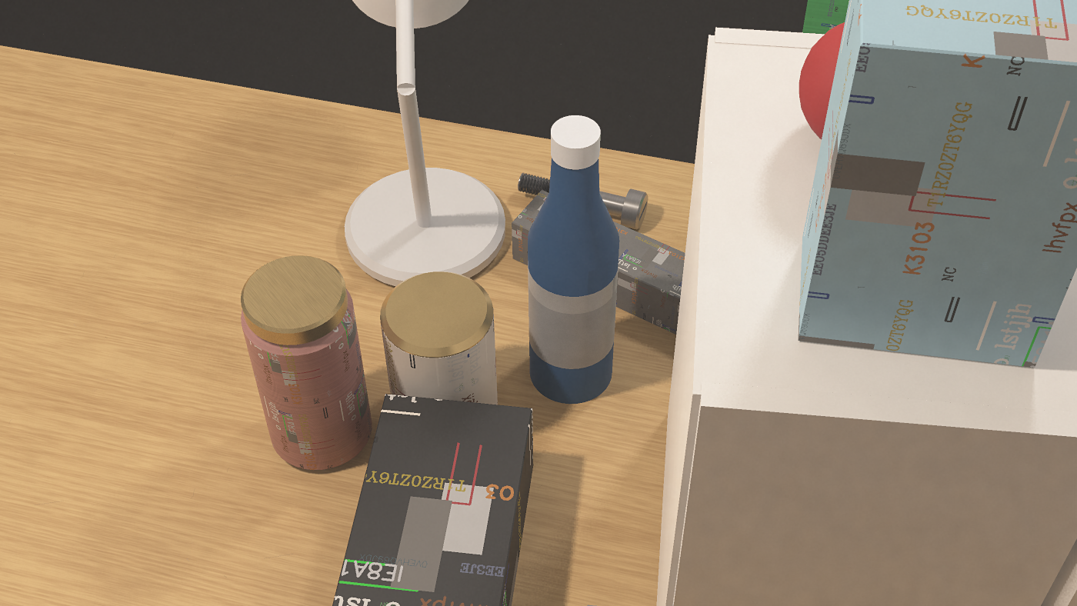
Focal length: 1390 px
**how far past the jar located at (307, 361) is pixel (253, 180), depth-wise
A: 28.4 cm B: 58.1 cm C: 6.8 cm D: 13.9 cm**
A

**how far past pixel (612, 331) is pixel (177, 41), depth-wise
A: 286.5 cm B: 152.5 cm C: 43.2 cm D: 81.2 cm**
B

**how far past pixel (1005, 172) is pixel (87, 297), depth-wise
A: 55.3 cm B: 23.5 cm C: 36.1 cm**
A

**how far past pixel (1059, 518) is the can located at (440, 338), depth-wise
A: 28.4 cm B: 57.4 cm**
A

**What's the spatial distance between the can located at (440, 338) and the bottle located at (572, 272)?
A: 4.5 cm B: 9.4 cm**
B

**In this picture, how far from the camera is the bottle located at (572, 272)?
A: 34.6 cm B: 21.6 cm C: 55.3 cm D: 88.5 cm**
D

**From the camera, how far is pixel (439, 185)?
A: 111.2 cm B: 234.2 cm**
A

